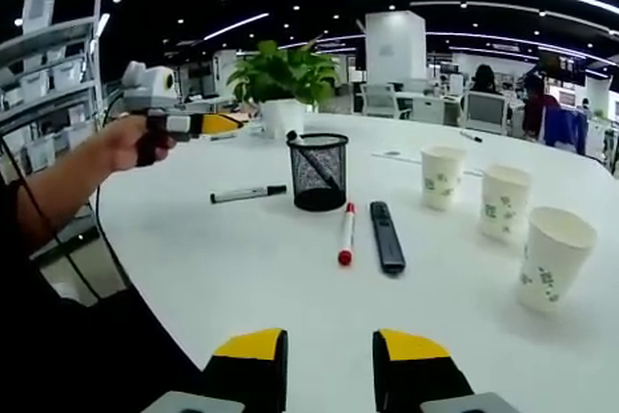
### If the only one of the red-capped whiteboard marker at pixel (345, 256) and the potted plant at pixel (282, 80) left unmoved is the one nearest the lens, is the red-capped whiteboard marker at pixel (345, 256) left unmoved?
Yes

### Suppose the red-capped whiteboard marker at pixel (345, 256) and the potted plant at pixel (282, 80) were shifted, keeping their distances from the camera, so it looked straight through both. Which would be at the back, the potted plant at pixel (282, 80) or the red-capped whiteboard marker at pixel (345, 256)?
The potted plant

